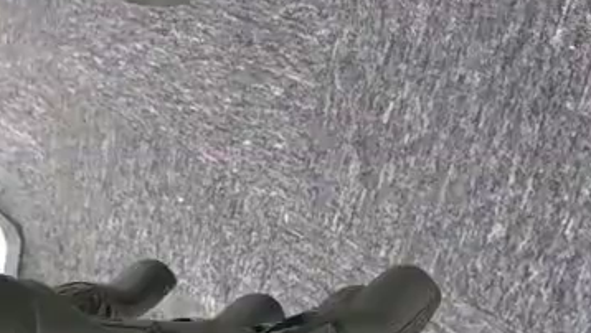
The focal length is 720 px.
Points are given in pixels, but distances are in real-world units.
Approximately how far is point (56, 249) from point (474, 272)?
0.607 m

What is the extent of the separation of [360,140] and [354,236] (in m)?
0.087

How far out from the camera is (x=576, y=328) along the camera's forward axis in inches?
20.87

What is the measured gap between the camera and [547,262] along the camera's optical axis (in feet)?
1.764

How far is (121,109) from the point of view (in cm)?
82.1

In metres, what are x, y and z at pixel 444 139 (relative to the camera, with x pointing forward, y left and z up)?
(0.576, -0.116, 0.020)

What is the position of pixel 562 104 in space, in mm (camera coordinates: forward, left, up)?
(517, -185, 42)

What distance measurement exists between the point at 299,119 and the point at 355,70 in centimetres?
7.5

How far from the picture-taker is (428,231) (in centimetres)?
59.5

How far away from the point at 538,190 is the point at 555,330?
0.349ft

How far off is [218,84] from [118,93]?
0.533 ft

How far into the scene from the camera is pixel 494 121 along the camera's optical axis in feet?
1.801

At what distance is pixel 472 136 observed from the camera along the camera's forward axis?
0.562 metres

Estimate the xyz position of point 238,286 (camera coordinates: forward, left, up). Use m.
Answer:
(0.743, 0.061, -0.126)

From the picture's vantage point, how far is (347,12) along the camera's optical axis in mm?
614

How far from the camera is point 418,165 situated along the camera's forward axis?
0.593 meters

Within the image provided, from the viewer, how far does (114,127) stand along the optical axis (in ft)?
2.737

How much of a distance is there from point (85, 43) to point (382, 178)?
0.425 meters
